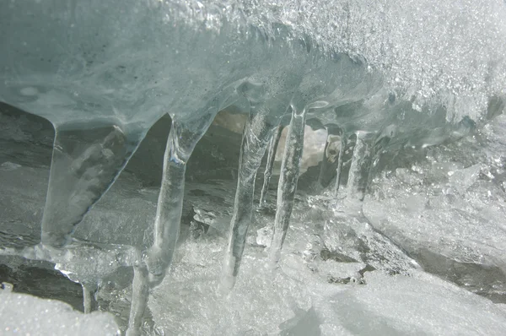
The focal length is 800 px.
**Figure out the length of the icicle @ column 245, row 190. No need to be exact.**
180 millimeters

